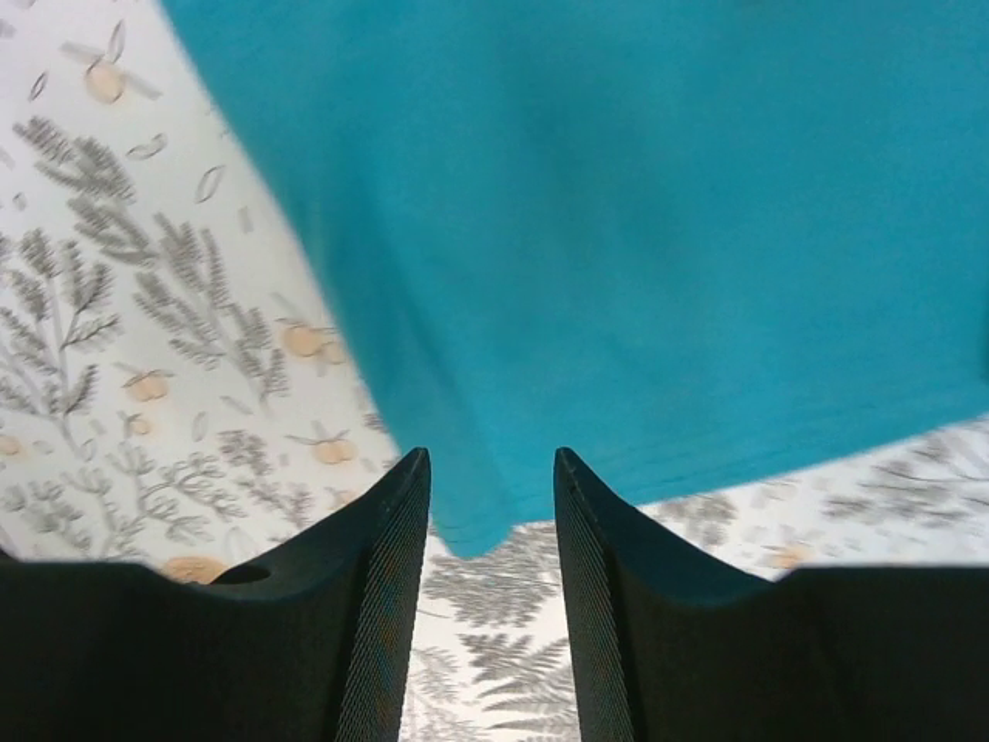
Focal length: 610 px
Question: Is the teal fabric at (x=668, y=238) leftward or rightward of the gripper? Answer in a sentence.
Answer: Measured against the claw, the teal fabric lies right.

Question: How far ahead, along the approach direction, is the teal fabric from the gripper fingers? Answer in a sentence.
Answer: In the pointing direction, the distance still to close between the jaws and the teal fabric is 7.0 centimeters.

